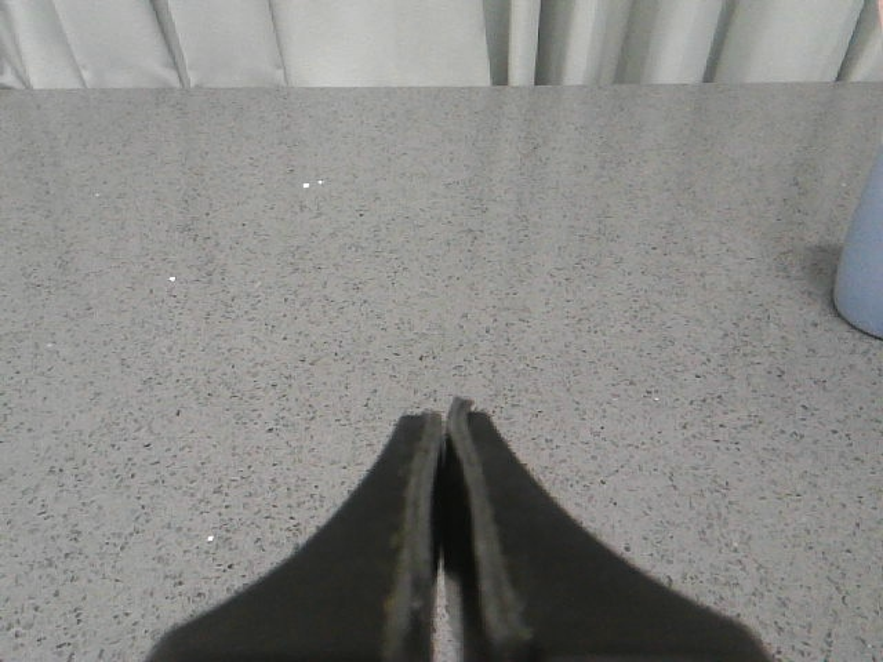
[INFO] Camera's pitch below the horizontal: 43°
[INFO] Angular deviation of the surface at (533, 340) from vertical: 90°
